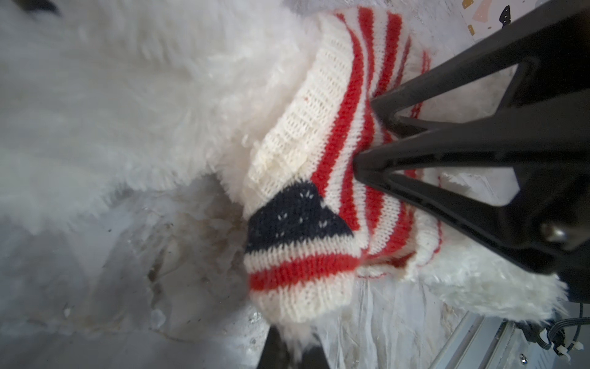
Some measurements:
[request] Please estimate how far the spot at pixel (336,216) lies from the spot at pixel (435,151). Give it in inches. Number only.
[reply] 1.6
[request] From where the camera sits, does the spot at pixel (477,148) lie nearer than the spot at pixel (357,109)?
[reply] Yes
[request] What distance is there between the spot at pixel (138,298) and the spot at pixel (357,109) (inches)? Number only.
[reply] 5.3
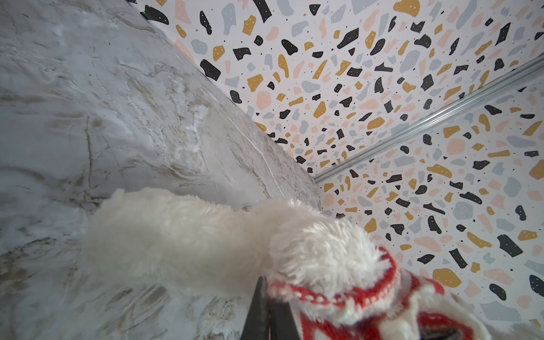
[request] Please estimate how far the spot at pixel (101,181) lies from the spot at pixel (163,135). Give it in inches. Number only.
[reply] 4.7
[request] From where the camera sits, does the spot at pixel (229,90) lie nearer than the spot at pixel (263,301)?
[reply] No
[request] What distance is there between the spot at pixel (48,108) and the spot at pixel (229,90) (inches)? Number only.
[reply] 17.1
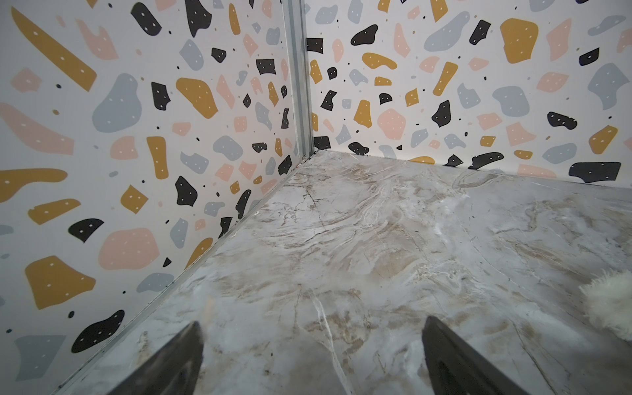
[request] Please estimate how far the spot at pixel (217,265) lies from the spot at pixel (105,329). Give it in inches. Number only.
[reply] 5.5
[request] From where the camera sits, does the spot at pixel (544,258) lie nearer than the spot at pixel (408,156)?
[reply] Yes
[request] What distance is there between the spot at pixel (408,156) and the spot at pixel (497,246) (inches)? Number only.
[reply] 10.5
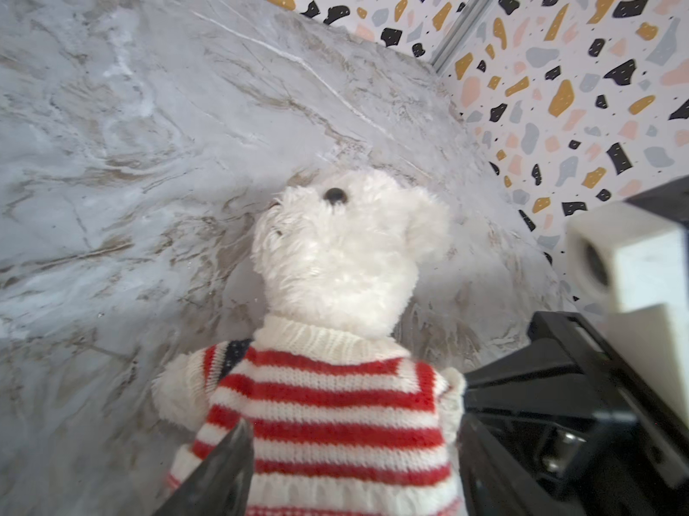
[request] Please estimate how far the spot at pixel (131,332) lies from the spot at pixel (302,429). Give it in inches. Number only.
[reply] 5.9
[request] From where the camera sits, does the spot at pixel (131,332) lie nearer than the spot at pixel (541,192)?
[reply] Yes
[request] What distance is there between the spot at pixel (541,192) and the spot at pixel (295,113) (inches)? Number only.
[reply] 22.4
